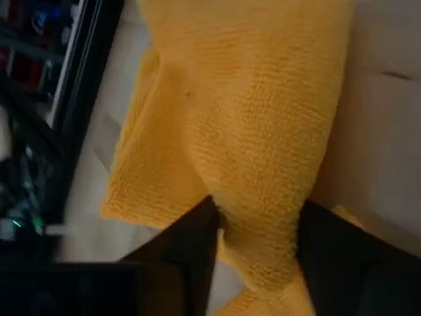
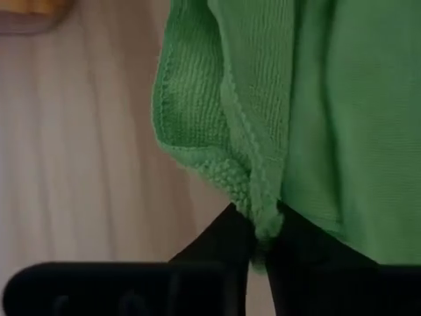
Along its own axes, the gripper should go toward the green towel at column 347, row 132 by 5.0 centimeters right and 1.7 centimeters up.
